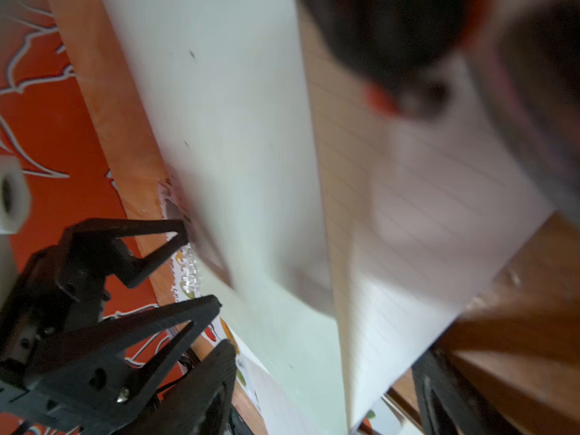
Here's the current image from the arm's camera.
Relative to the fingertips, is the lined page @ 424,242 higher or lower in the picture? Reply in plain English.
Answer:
The lined page @ 424,242 is higher in the picture.
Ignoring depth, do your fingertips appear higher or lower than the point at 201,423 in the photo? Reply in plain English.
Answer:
The fingertips are higher in the photo.
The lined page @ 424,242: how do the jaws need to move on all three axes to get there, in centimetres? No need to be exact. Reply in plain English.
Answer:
Travel 3 cm to the right, 4 cm up and 1 cm forward.
